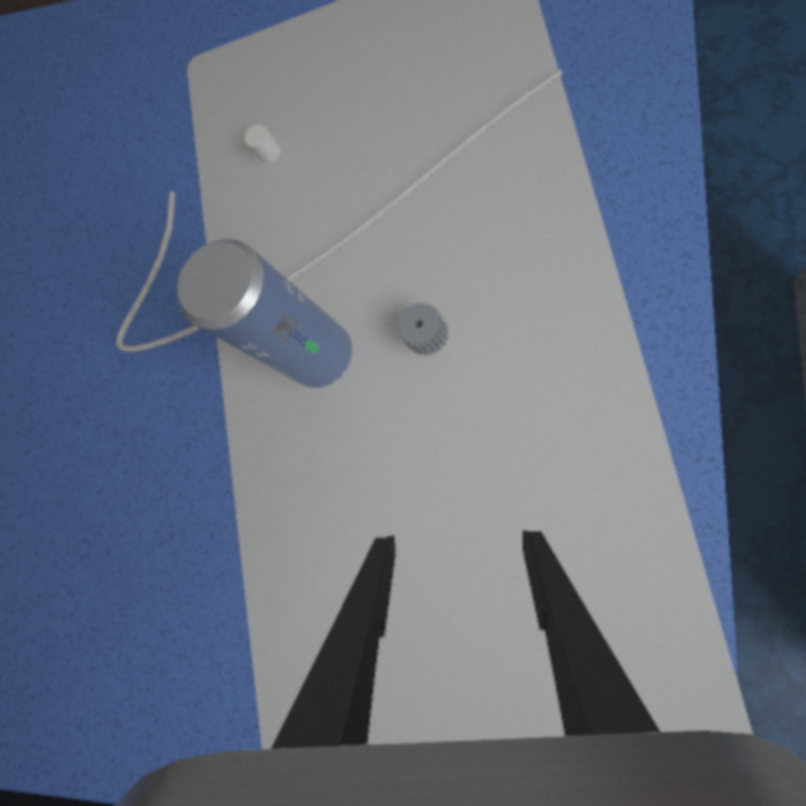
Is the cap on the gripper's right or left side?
Left.
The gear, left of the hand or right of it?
Left.
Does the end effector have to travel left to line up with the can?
Yes.
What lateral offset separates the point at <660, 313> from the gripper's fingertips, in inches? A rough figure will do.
Right by 6 inches.
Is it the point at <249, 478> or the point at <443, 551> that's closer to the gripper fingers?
The point at <443, 551>.
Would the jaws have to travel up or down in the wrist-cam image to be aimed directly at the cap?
Up.
